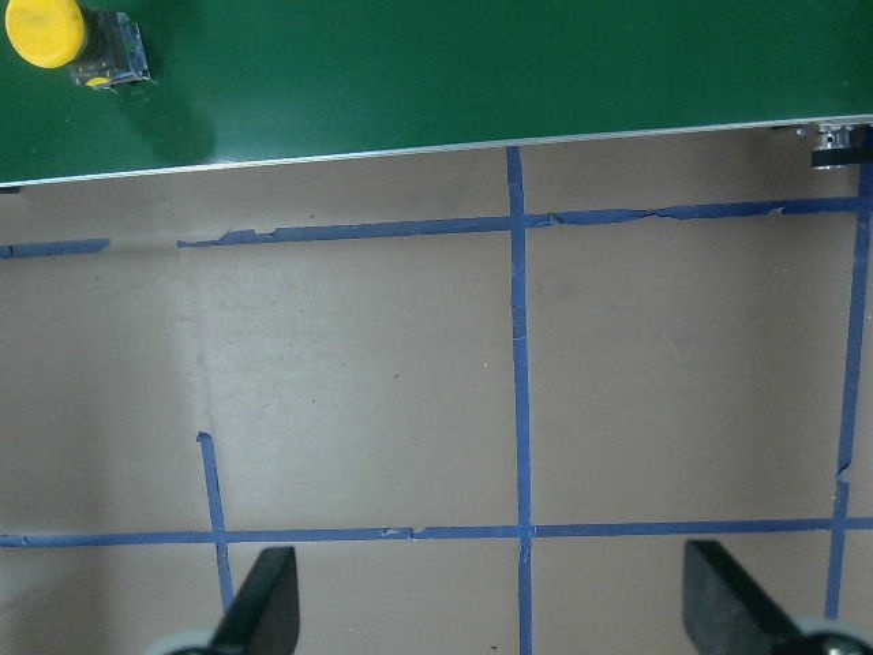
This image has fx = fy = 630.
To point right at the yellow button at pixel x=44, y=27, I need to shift 21.6 centimeters left and 19.3 centimeters up.
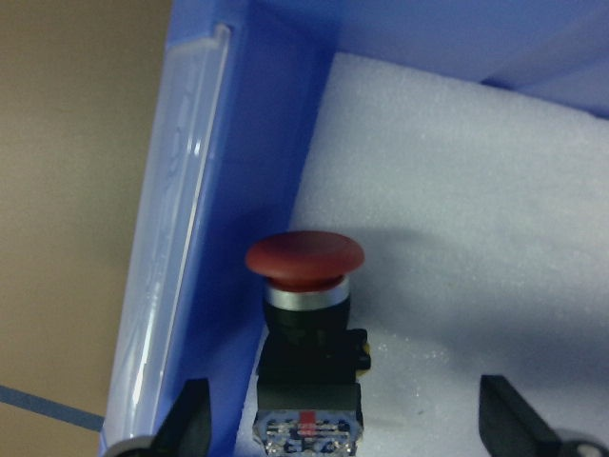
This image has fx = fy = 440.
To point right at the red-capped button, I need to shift 1.1 centimeters left and 5.1 centimeters up.
